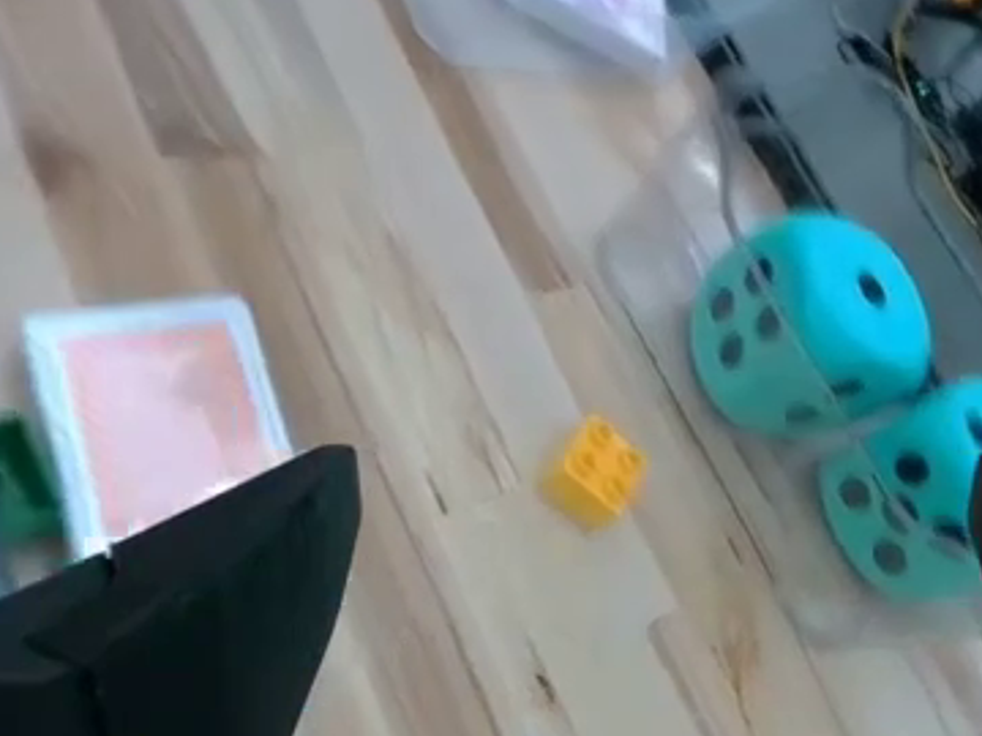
> Need depth of the small yellow brick at (596, 467) from the camera. Answer in mm. Number only.
348
> What's the grasp width for the small yellow brick at (596, 467) (mm)? Number only.
35
> what is distance between the pink-backed card at (154, 412) and the small yellow brick at (596, 467)
Answer in mm. Number only.
159
